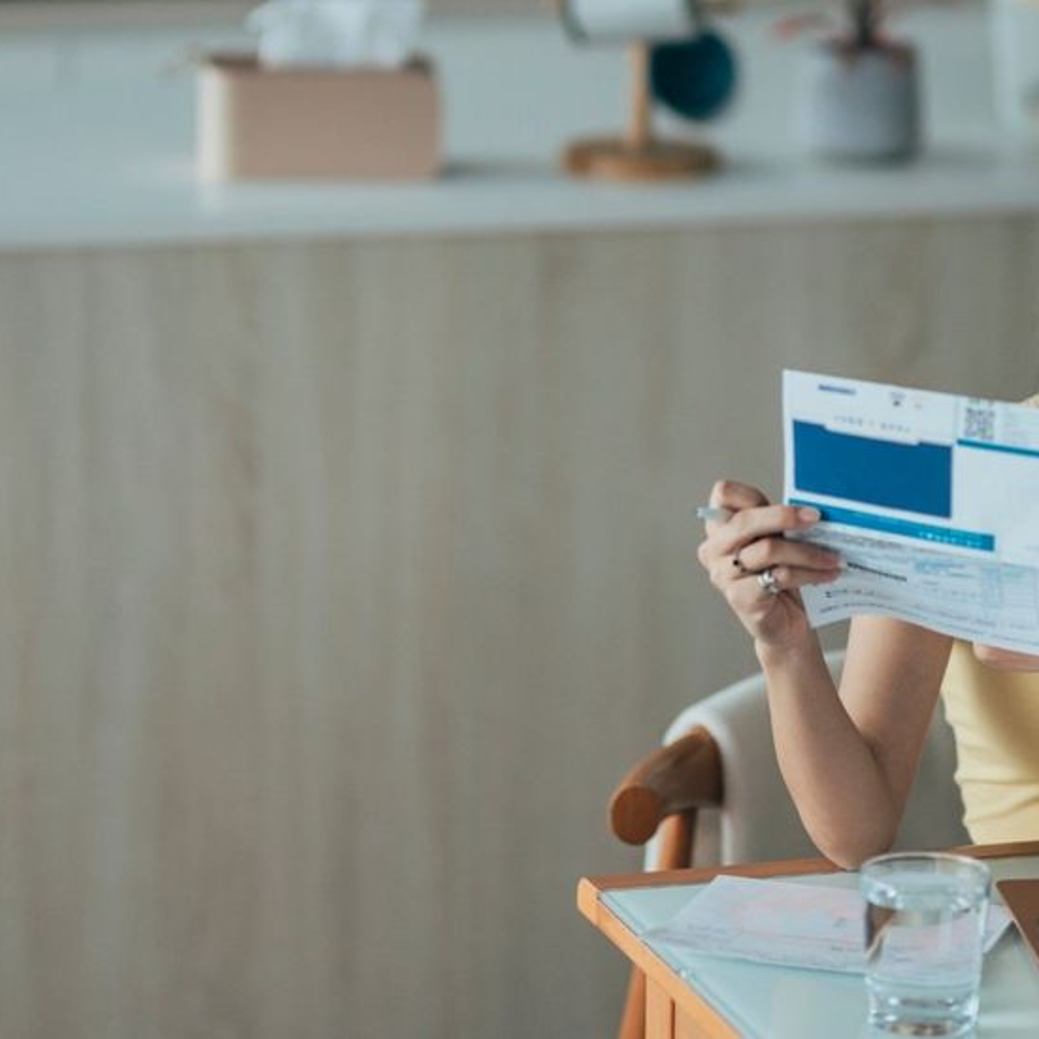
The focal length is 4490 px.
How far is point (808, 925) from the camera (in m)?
2.707
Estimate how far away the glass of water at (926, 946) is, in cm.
255.9
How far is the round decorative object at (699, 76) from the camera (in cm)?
442.8
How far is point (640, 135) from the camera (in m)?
4.170
